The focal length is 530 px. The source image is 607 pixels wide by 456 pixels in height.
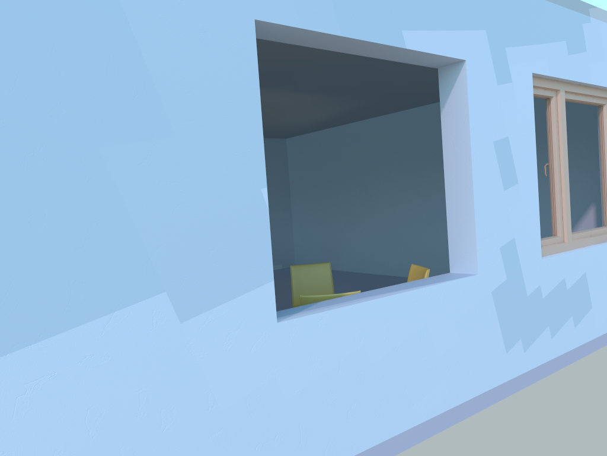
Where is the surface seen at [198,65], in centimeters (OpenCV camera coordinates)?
(-40, -62, 201)

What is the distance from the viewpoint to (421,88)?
21.0 ft

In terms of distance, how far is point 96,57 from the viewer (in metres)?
1.77

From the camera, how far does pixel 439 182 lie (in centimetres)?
732

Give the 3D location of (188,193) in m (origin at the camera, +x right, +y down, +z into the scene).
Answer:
(-0.43, -0.13, 1.98)

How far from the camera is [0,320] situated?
1589 millimetres

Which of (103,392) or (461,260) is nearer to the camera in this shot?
(103,392)

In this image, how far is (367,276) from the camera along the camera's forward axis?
27.3 ft

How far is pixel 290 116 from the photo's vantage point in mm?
7725

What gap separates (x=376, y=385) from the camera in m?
2.59

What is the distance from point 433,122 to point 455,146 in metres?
4.49

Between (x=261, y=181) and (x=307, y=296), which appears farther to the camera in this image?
(x=307, y=296)

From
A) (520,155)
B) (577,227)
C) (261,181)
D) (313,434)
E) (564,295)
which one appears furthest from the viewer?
(577,227)

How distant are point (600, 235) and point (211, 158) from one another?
142 inches

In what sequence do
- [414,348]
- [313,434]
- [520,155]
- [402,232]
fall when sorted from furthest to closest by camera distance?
1. [402,232]
2. [520,155]
3. [414,348]
4. [313,434]

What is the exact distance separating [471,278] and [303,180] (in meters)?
6.95

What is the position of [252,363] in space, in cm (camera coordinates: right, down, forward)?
(-21, 55, 215)

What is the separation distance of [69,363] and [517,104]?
3.02 metres

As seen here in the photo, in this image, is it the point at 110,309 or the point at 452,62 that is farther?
the point at 452,62

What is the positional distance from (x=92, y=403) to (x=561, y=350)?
326cm

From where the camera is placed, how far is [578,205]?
5829mm

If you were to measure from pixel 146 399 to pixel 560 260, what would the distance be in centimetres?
308

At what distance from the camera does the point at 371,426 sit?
2.57 m
